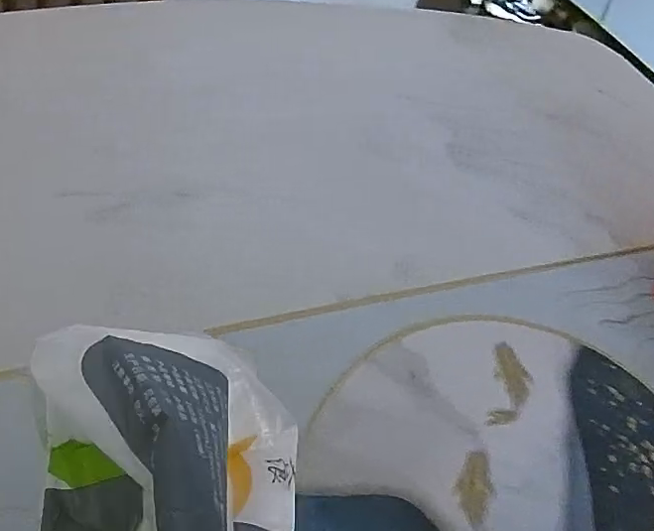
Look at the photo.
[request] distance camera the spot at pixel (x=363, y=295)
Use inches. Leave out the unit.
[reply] 14.4
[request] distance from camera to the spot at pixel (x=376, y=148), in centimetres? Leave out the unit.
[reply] 46.0
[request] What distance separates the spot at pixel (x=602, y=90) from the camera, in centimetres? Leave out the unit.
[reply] 63.3
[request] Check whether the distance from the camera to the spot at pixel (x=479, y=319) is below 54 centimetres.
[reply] Yep.
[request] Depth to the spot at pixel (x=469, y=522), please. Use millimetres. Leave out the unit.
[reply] 294
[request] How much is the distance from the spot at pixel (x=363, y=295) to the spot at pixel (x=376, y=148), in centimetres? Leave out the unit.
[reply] 12.9
